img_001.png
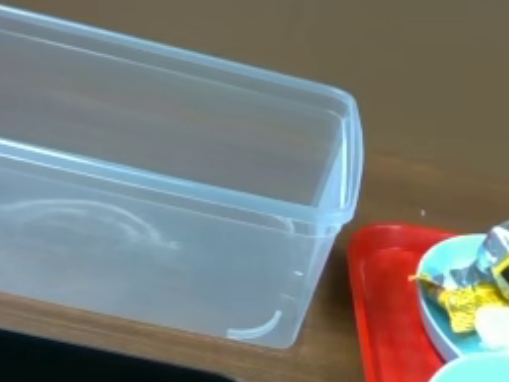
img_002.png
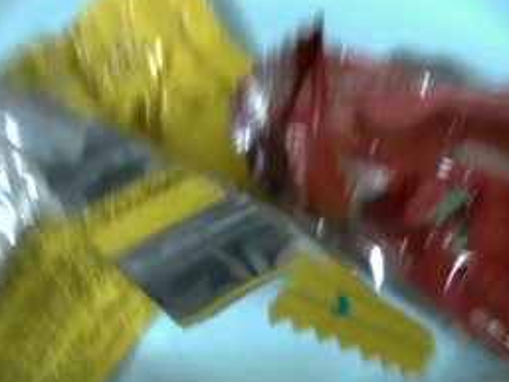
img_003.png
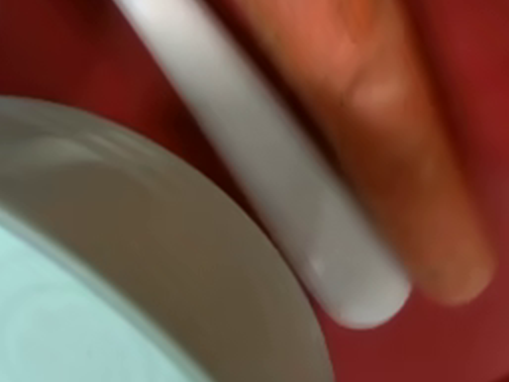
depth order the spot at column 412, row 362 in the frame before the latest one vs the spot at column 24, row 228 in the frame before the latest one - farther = The spot at column 412, row 362 in the frame before the latest one.
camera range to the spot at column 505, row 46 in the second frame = 5.6 in.
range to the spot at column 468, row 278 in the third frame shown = 5.4 in.
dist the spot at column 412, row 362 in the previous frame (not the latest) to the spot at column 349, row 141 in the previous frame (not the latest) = 2.2 in.
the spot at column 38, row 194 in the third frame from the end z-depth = 12.4 in.
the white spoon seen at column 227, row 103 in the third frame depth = 5.3 in.
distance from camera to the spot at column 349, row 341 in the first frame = 14.7 in.
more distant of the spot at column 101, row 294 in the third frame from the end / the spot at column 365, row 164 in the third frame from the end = The spot at column 365, row 164 in the third frame from the end.
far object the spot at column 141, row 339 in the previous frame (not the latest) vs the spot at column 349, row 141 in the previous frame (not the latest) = The spot at column 141, row 339 in the previous frame (not the latest).
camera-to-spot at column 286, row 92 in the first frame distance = 17.7 in.
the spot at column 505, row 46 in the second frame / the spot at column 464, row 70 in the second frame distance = 0.4 in.
